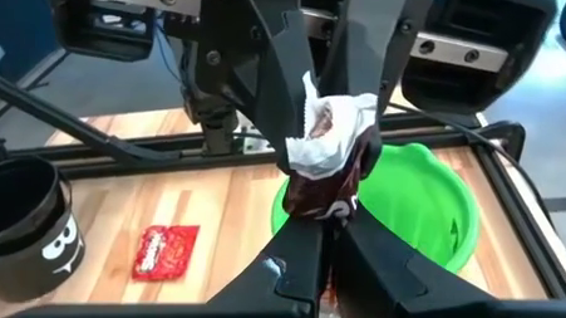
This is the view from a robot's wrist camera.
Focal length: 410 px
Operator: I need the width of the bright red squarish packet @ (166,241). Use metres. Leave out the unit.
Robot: 0.070
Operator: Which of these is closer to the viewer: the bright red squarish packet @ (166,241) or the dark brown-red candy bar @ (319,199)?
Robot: dark brown-red candy bar
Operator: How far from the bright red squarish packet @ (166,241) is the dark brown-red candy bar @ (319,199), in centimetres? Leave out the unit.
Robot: 46.6
